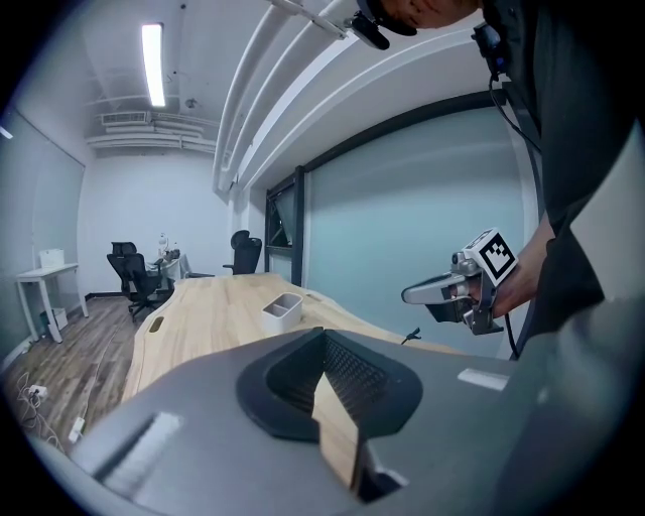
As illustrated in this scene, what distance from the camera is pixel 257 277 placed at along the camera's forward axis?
1.142m

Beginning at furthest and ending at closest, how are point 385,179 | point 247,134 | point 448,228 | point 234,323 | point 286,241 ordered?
point 286,241
point 247,134
point 385,179
point 448,228
point 234,323

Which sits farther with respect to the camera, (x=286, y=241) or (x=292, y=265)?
(x=286, y=241)

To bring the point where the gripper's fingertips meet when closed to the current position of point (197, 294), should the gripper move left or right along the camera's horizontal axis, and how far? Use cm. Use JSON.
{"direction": "left", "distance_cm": 68.3}

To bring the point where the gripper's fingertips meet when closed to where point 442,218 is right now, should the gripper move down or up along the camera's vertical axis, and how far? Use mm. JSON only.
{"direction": "up", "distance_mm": 247}

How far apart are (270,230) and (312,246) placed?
116.7 cm

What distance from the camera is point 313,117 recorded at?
0.816 m

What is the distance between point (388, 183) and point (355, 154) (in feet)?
1.381

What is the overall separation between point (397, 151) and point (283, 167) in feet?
4.070

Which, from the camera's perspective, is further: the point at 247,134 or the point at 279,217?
the point at 279,217

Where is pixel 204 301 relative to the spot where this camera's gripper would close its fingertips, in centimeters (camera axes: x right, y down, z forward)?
(-57.2, 16.7, 49.3)

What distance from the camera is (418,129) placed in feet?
2.174

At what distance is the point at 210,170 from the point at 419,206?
3.775 metres

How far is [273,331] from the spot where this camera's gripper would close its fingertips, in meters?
0.417

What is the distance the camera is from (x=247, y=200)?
2288 mm

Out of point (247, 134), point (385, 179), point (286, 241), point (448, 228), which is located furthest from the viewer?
point (286, 241)

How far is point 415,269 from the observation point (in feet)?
2.547

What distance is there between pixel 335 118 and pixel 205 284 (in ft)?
4.546

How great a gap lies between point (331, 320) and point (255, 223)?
2207 mm

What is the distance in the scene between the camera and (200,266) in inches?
103.18

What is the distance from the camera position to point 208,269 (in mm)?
2716

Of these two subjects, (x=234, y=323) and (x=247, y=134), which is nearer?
(x=234, y=323)

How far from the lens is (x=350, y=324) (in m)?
0.518

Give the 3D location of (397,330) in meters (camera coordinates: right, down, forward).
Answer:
(0.478, 0.473, 0.853)

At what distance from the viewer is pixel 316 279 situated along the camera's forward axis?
1.511m

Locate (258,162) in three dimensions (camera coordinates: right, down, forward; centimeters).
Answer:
(-84.5, -123.7, 174.8)

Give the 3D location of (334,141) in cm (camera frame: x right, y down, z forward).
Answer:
(9.6, -92.8, 106.1)
